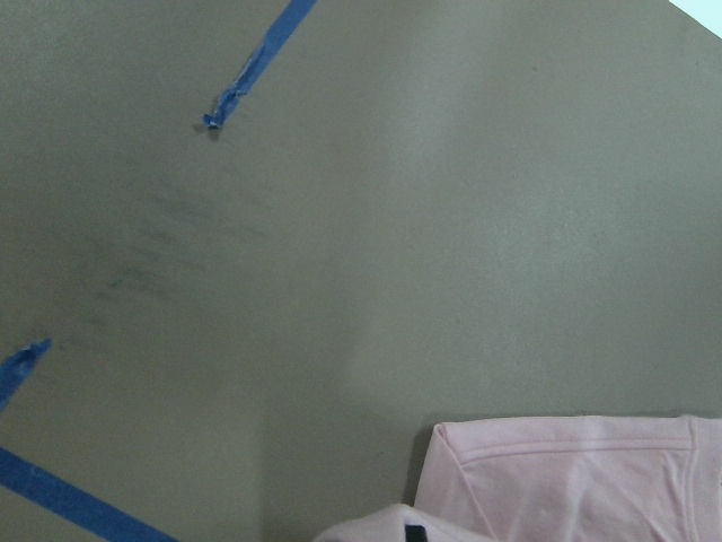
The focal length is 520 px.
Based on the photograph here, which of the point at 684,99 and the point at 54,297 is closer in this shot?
the point at 54,297

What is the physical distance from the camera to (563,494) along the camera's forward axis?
23.0 cm

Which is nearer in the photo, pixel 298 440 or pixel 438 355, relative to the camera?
pixel 298 440

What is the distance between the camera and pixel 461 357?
236 millimetres

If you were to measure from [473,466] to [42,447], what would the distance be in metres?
0.165

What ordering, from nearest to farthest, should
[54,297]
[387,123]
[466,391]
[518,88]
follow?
[54,297] < [466,391] < [387,123] < [518,88]

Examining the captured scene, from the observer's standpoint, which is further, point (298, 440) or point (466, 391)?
point (466, 391)

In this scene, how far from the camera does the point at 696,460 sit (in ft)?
0.834

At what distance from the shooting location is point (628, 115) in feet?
1.000

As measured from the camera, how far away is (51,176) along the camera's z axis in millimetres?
208

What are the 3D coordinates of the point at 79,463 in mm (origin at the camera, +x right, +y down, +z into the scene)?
(-100, 67, 185)

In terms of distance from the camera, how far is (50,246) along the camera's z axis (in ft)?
0.660

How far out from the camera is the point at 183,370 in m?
0.202

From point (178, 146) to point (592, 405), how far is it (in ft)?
0.730

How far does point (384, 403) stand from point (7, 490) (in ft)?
0.453

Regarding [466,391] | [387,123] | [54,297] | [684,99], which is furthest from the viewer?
[684,99]

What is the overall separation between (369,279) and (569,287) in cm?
10.4

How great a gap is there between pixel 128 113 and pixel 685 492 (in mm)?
307

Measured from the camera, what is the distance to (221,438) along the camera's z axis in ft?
0.655

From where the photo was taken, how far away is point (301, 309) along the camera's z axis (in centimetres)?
22.1

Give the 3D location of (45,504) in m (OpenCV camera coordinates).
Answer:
(-0.108, 0.079, 0.179)

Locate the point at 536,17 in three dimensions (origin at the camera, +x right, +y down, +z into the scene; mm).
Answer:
(102, -150, 305)

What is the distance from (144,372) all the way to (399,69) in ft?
0.617
